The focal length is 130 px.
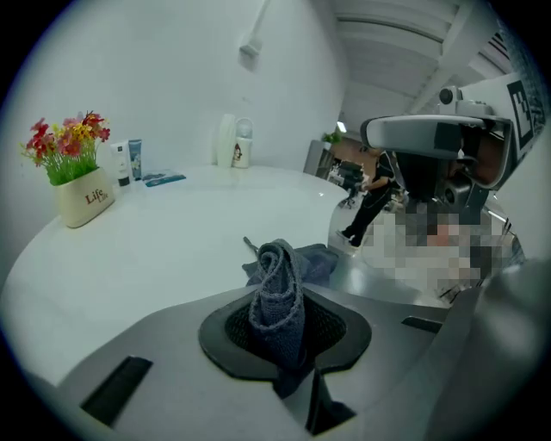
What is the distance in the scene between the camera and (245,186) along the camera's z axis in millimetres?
365

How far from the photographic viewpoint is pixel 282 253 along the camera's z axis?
0.107 m

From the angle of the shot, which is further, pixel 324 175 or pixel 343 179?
pixel 343 179

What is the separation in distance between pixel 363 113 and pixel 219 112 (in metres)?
4.106

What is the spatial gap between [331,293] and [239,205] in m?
0.229

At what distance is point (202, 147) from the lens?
439mm

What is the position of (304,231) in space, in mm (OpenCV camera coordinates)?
(47, 20, 233)

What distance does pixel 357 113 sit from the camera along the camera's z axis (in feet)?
8.733

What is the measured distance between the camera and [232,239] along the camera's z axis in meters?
0.175

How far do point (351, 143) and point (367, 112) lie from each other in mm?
1408

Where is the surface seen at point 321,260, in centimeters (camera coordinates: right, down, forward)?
(4.8, 4.5, 13.9)

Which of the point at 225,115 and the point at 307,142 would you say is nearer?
the point at 225,115

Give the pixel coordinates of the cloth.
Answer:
[278,293]

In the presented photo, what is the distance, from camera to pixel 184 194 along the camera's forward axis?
253mm

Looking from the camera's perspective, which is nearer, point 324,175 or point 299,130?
point 299,130

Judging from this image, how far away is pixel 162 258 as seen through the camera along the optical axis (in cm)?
11.8

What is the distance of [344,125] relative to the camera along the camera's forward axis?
3596 millimetres

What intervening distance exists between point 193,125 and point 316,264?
576 millimetres
